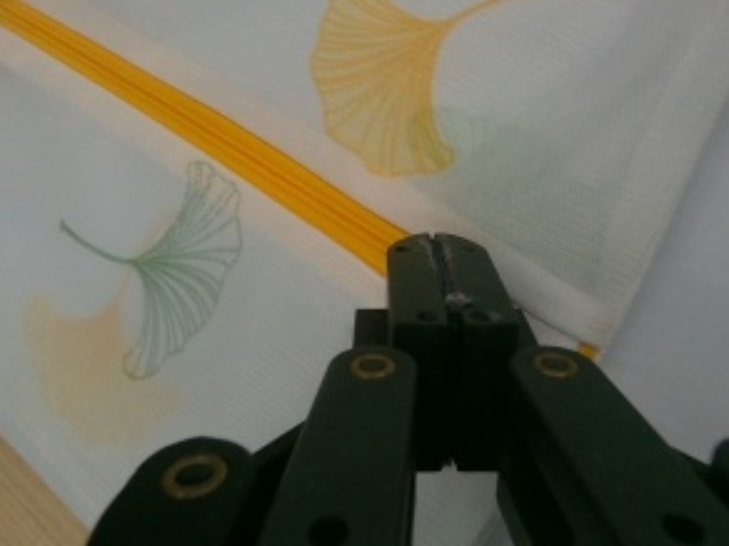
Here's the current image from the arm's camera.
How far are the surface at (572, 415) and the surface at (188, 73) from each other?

approx. 0.136 meters

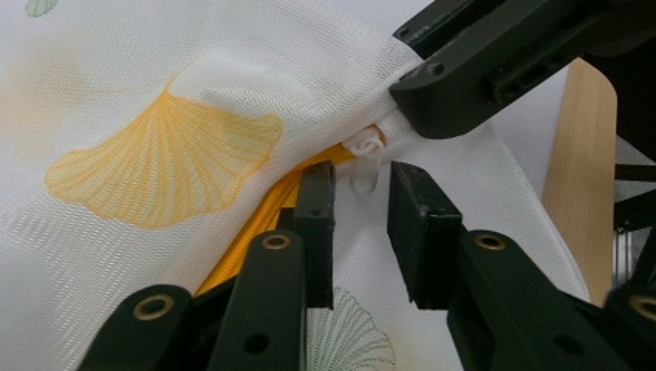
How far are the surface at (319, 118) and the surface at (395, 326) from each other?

approx. 0.080 meters

